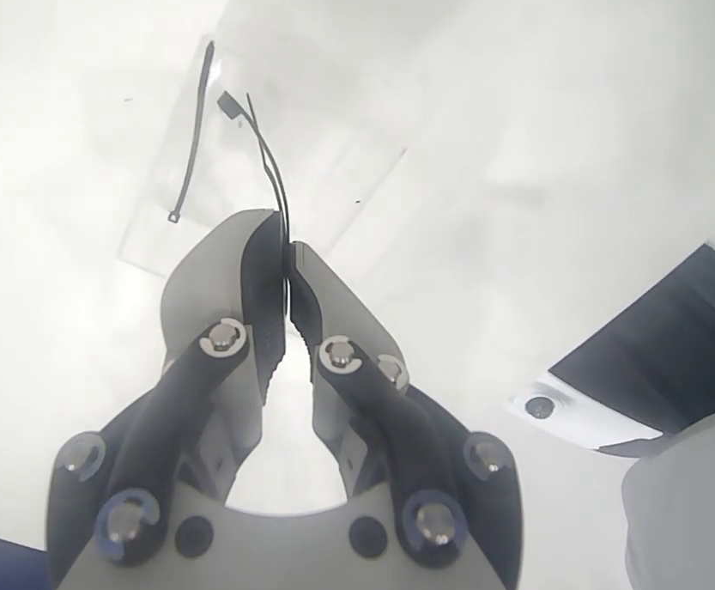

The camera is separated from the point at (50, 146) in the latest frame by 0.16 m.
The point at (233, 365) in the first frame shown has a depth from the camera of 0.09 m.
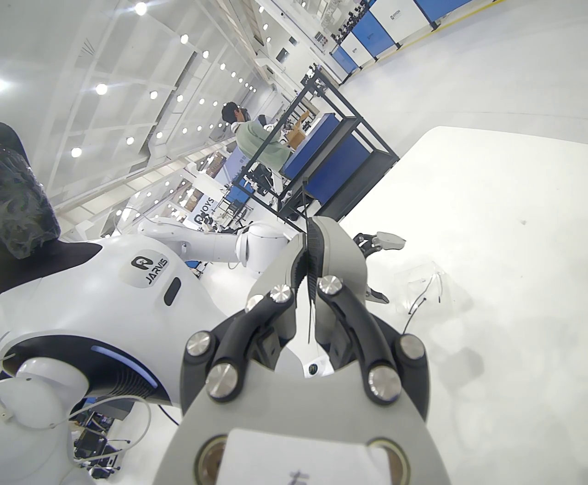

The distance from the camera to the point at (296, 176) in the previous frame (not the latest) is 0.18 m.
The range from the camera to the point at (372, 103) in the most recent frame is 3.59 m.
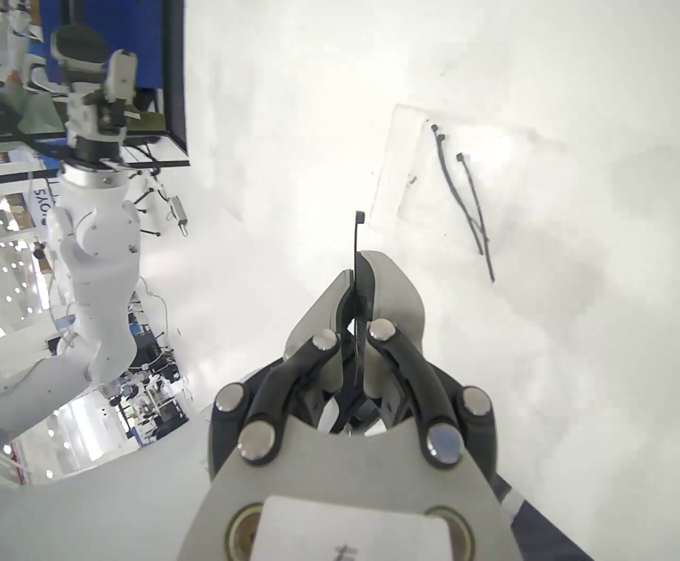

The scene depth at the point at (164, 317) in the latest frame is 3.75 m.
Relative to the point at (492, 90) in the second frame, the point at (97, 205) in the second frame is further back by 2.40 m.
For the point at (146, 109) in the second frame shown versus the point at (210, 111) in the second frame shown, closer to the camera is the point at (146, 109) in the second frame shown.
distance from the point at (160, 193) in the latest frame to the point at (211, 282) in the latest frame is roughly 1.17 m
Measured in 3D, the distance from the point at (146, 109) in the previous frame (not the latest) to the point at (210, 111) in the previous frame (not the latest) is 2.02 m.
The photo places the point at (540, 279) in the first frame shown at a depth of 0.23 m.
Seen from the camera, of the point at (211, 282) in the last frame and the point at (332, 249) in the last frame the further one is the point at (211, 282) in the last frame.
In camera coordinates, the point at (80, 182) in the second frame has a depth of 3.71 m.
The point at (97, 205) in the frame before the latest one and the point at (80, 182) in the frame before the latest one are 0.50 m apart.
